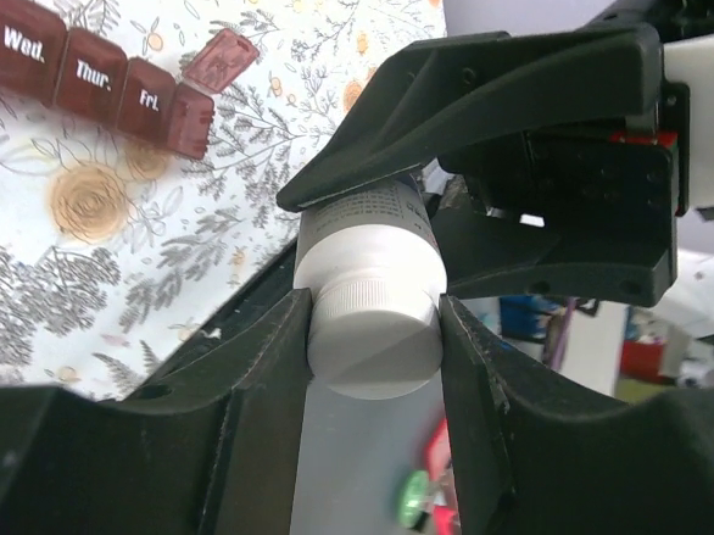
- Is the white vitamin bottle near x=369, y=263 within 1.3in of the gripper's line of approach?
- yes
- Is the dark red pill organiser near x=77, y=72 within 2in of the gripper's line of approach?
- no
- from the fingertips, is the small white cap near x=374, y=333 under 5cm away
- yes
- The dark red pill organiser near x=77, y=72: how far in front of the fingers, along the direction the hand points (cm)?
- 11.4cm
